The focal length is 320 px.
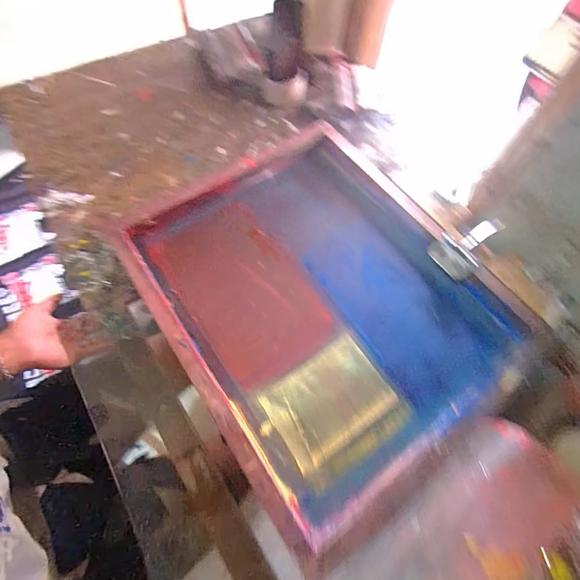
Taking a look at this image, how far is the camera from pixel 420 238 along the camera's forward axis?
1.780ft

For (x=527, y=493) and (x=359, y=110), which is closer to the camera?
(x=527, y=493)

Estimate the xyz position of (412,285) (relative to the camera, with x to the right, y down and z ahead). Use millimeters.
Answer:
(213, -6, 553)

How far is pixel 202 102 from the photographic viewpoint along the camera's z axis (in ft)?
2.43

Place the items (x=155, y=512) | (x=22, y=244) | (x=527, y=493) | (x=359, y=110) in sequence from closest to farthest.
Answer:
(x=527, y=493) → (x=155, y=512) → (x=359, y=110) → (x=22, y=244)

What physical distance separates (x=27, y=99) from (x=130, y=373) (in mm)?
651

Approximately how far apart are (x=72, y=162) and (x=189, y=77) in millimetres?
324

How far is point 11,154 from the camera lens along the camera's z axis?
5.173 ft

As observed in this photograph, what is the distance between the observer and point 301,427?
424 mm

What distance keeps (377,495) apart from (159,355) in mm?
370

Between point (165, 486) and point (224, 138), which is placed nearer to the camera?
point (165, 486)

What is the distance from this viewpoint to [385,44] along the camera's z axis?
681 millimetres

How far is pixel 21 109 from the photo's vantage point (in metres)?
0.71

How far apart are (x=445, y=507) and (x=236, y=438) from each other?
0.820ft

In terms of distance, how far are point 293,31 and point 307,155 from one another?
48.5cm

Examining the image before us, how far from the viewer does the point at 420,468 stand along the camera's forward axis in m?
0.39

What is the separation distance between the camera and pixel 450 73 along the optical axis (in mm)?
868

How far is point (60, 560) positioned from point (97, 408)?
0.18 meters

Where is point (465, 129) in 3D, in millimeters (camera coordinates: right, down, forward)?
(550, -499, 1004)

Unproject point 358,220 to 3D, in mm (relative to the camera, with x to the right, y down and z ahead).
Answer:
(125, -126, 589)

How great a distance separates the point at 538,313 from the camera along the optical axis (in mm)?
461

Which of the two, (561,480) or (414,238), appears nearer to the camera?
(561,480)

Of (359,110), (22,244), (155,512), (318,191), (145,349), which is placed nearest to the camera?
(155,512)
